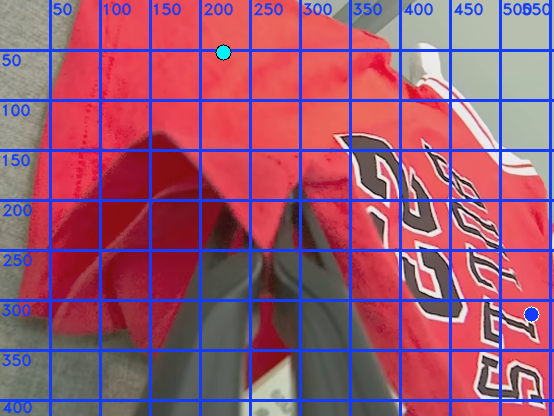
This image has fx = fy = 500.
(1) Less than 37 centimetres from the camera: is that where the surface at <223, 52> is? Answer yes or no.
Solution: yes
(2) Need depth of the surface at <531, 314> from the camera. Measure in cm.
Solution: 31.6
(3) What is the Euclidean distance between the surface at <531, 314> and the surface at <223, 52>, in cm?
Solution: 24.2
